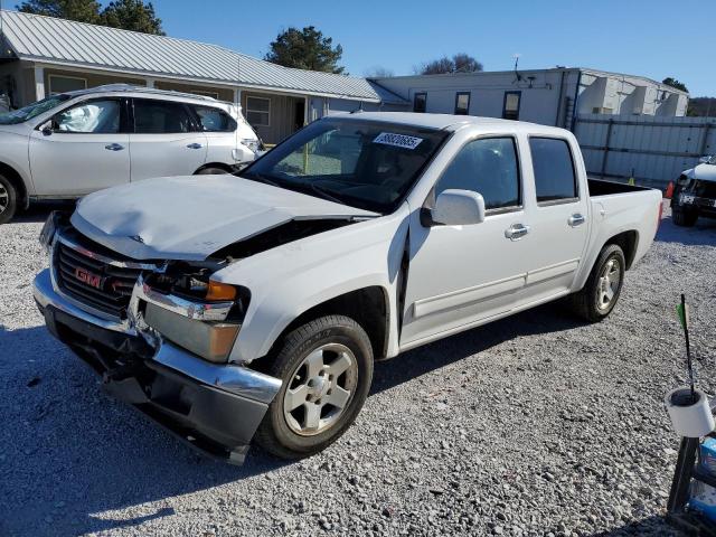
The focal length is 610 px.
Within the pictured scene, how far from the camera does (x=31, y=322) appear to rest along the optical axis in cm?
482

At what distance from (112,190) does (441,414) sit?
8.44 ft

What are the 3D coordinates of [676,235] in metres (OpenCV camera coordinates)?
(6.09, -0.63, 11.59)

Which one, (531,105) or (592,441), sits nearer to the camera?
(592,441)

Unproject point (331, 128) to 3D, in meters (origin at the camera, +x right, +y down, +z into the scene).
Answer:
(-0.20, -1.07, 4.62)

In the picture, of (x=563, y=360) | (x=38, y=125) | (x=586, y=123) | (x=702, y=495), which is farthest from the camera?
(x=586, y=123)

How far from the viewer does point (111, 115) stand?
851cm

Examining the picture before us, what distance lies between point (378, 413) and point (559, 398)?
1355mm

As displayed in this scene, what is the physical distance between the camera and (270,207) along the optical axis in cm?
340

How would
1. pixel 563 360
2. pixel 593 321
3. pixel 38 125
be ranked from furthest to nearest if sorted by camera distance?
pixel 38 125, pixel 593 321, pixel 563 360

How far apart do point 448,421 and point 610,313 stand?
3133 mm

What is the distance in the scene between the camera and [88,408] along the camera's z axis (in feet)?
11.9

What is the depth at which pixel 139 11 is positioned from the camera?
41656 millimetres

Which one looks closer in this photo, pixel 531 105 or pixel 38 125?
pixel 38 125

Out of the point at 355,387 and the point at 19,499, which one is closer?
the point at 19,499

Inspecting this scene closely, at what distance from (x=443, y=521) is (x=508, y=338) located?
272 cm

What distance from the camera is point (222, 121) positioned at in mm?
9453

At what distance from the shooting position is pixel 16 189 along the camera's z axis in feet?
26.3

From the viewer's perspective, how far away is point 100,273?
10.4 feet

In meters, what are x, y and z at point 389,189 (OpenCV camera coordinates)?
(0.20, -0.50, 3.81)

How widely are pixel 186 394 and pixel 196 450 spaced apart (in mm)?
260

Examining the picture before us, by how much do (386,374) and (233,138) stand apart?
604cm

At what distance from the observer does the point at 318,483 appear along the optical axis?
3.12m
